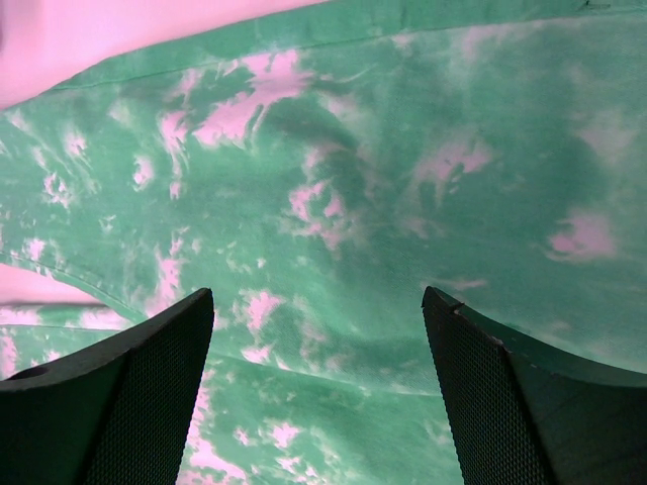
Query: I'd like the distance from the camera to pixel [333, 121].
Options: 972 mm | 195 mm | 569 mm | 333 mm
Result: 195 mm
Query: How far into the scene is pixel [237, 146], counting from the camera?
Options: 216 mm | 127 mm
Result: 216 mm
Query: I'd like to know the distance between pixel [141, 188] and pixel [333, 121].
Options: 363 mm | 166 mm | 792 mm
Result: 166 mm
